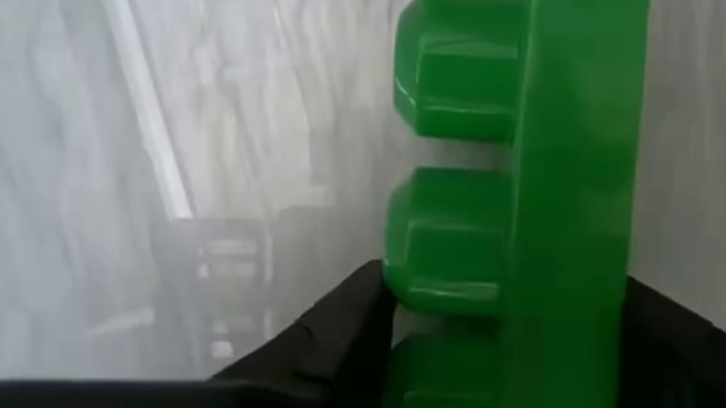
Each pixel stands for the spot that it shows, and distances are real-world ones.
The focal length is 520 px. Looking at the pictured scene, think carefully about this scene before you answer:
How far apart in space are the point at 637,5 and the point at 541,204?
0.04m

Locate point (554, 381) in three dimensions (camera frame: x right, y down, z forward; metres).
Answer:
(0.030, 0.028, 0.079)

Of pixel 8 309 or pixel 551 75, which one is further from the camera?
pixel 8 309

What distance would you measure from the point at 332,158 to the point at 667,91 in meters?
0.08

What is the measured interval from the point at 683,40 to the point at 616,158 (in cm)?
5.9

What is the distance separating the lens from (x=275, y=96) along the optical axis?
4.60 inches

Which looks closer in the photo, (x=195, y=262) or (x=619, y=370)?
(x=619, y=370)

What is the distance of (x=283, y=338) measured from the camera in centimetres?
7.3

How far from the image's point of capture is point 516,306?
80mm

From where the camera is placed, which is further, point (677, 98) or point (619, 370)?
point (677, 98)

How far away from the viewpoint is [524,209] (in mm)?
79

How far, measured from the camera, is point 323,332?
0.243 ft

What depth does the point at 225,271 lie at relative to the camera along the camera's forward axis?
0.12 meters

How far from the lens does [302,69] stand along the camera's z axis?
0.12m

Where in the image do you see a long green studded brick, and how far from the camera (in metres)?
(543, 193), 0.079 metres

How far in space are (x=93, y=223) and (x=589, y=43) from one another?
108 millimetres

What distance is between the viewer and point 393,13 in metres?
0.11

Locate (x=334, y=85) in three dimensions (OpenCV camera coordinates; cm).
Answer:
(-0.6, -2.7, 11.6)
